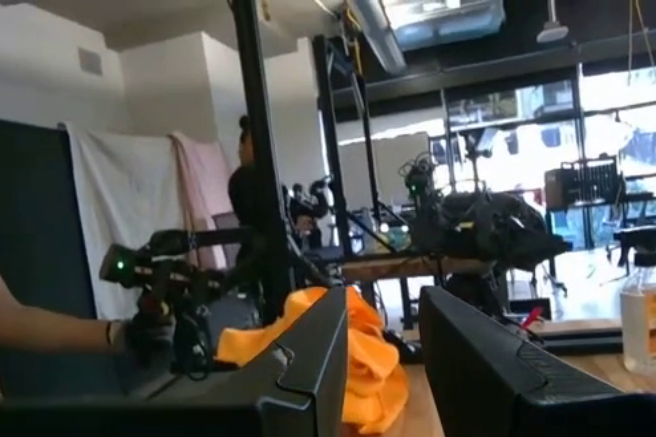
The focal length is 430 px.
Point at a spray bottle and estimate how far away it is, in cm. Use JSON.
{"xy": [648, 292], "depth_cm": 63.3}
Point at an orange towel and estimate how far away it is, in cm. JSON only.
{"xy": [376, 384], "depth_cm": 57.1}
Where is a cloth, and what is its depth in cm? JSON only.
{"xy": [202, 165], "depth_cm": 392.6}
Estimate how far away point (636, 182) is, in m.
4.419
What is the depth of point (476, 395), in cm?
7.3
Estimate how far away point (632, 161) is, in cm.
441.9
